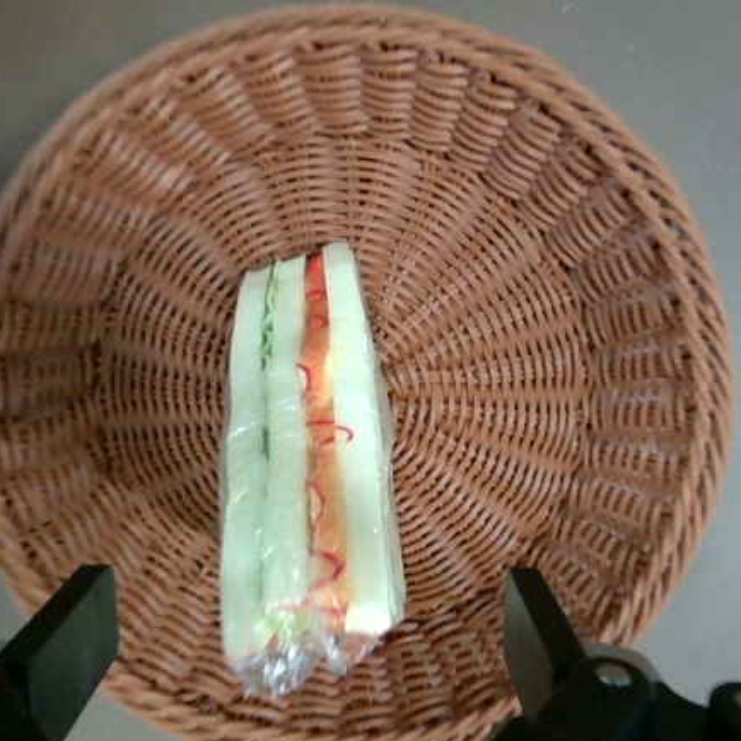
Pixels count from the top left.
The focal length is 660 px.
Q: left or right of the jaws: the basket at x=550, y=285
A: Right.
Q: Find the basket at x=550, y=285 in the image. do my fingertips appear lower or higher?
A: Lower.
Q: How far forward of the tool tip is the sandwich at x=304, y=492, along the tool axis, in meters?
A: 0.040 m.
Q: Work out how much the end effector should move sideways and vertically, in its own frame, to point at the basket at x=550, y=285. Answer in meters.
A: 0.092 m right, then 0.065 m up.
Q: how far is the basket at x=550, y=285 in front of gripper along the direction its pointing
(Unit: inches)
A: 5.1 in.
